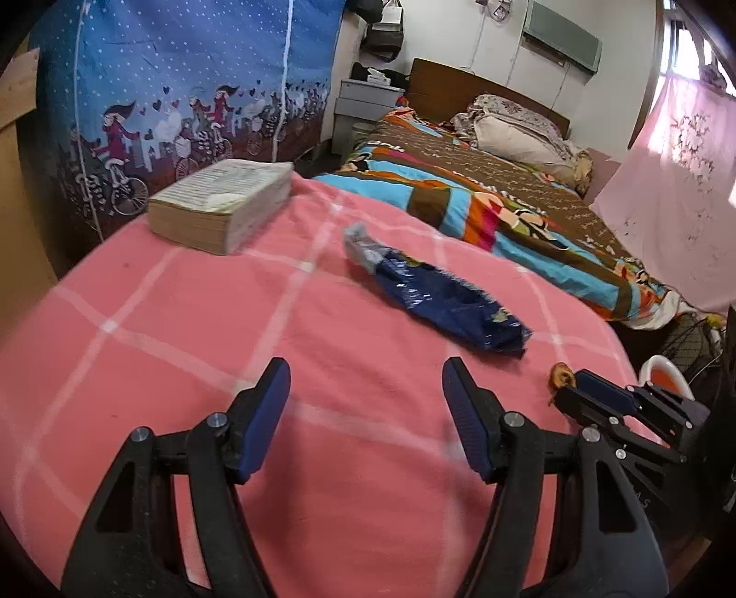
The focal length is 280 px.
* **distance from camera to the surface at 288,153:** 1154 mm
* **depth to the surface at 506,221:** 517 mm
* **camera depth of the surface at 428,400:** 138 mm
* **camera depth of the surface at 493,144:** 1467 mm
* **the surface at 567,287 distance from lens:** 512 mm
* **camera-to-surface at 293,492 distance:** 93 mm
